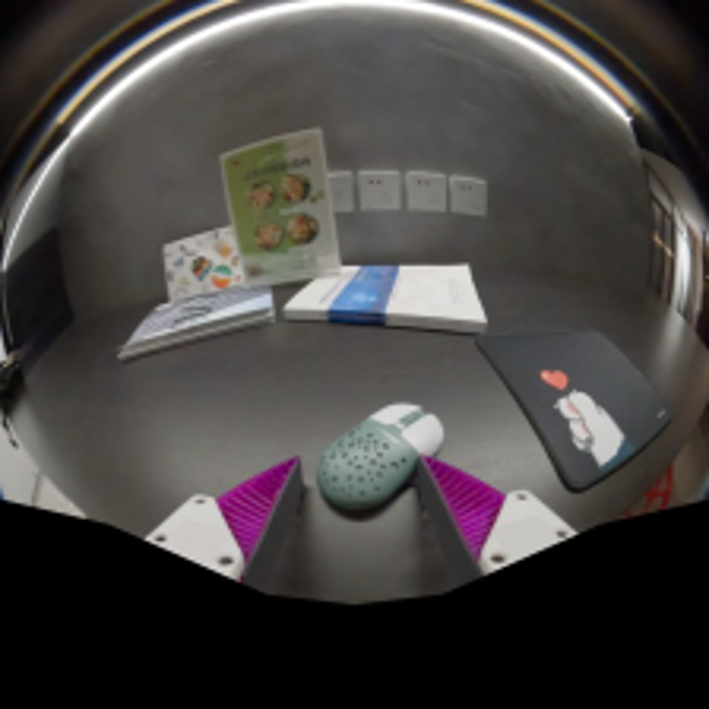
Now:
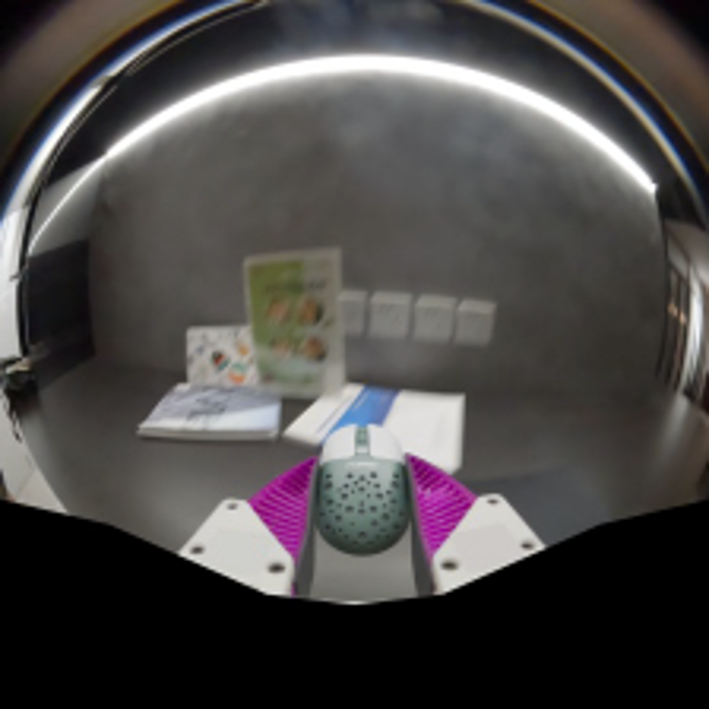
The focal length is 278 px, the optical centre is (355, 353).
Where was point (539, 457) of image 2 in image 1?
[560, 320]
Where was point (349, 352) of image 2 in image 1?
[341, 232]
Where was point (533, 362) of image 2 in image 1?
[531, 238]
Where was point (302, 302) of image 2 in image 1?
[286, 182]
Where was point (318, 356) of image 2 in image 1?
[308, 235]
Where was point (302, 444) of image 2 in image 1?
[305, 316]
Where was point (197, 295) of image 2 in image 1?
[172, 211]
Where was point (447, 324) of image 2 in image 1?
[442, 194]
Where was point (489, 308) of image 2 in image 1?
[481, 182]
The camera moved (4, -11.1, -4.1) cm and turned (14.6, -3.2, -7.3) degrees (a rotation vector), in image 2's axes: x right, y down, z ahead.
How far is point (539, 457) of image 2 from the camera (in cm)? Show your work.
In image 1: (560, 320)
Lens distortion: too large to triangulate
Depth by eye ≈ 41.3 cm
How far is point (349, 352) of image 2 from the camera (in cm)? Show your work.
In image 1: (341, 232)
Lens distortion: too large to triangulate
Depth by eye ≈ 66.0 cm
